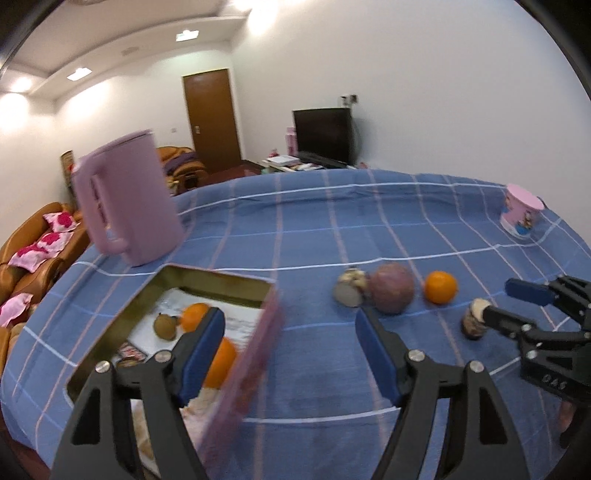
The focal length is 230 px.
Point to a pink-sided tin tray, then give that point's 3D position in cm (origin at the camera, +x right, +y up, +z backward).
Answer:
[218,282], at (-7.5, -3.2, -22.9)

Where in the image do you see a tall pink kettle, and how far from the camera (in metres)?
[127, 201], 0.276 metres

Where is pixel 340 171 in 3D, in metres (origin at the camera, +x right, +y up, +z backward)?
(0.099, 0.156, -0.406)

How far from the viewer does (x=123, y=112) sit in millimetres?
2559

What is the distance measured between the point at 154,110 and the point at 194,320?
4353 mm

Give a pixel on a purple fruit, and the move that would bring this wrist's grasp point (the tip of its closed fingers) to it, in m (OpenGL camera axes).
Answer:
(392,294), offset (0.093, -0.003, -0.056)

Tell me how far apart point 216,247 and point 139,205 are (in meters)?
0.147

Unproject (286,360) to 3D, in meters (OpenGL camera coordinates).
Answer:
(-0.003, -0.094, -0.182)

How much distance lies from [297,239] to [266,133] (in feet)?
10.391

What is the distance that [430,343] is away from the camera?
16.9 centimetres

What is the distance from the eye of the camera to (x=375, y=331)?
0.090m

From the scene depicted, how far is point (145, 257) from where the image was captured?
326mm

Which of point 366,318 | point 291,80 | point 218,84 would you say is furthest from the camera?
point 218,84

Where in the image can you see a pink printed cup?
[521, 216]

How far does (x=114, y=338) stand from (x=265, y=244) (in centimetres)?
24.3

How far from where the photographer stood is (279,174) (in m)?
0.422

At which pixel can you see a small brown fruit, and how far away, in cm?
(165, 325), 19.4 cm

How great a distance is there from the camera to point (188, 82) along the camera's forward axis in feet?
9.545

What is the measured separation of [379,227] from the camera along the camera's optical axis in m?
0.344

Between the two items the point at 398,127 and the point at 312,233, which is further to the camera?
the point at 398,127

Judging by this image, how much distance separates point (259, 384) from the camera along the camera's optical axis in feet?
0.534

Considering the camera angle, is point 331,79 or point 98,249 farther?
point 331,79
